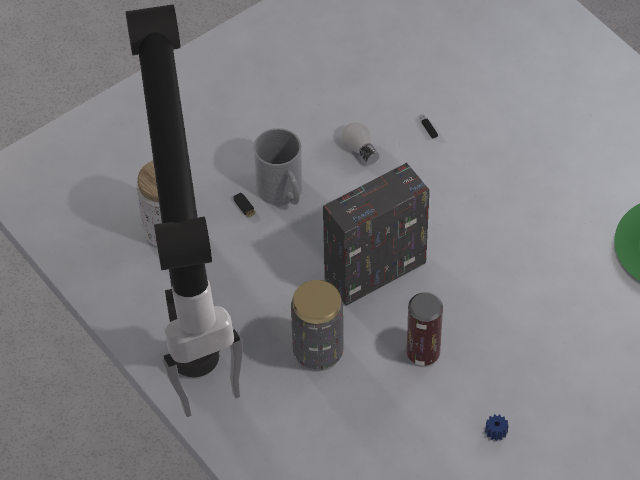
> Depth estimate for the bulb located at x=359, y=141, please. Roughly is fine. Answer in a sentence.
From the viewpoint of this photo, the bulb located at x=359, y=141 is 11 ft away.
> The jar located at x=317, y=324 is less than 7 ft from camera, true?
No.
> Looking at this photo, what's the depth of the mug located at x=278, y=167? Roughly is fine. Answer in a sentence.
The camera's distance to the mug located at x=278, y=167 comes out to 11 ft.
